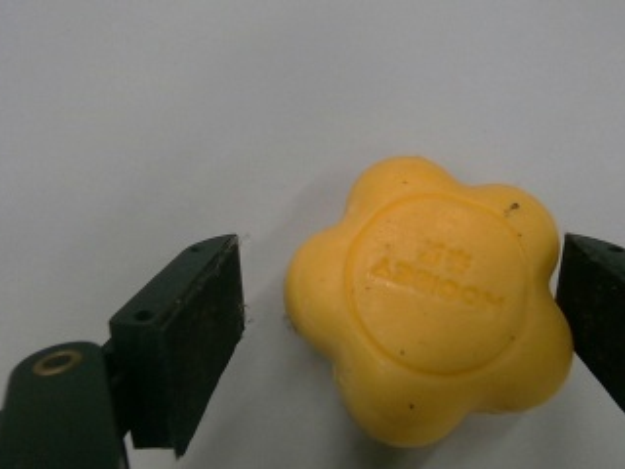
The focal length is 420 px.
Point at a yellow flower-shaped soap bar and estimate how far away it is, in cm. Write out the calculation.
Pixel: (418, 296)
Edges: (305, 337), (557, 248)
Span in pixels = sqrt((557 - 305)^2 + (337 - 248)^2) = 267 px
Actual span ≈ 5.6 cm
Distance = focal length * actual span / span in pixels = 420 * 5.6 / 267 = 8.8 cm
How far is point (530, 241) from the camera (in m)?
0.091
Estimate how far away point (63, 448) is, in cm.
4.7
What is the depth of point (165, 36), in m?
0.152
